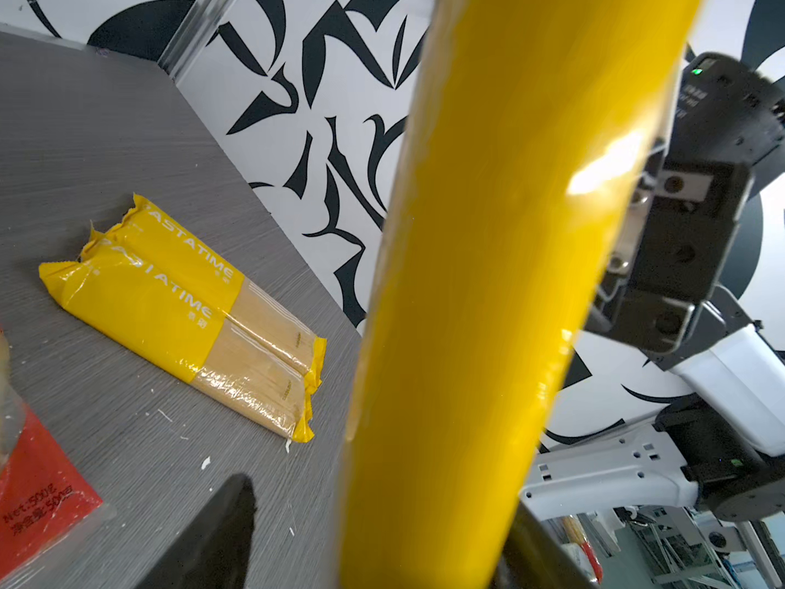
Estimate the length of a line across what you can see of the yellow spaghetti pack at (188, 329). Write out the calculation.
Physical size ≈ 9.9 cm
Edge pixels: (165, 370), (211, 291)
Apparent size = √((211 - 165)² + (370 - 291)²) = 91 px
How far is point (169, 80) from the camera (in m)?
0.660
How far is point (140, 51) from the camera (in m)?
0.637
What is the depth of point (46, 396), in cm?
28.3
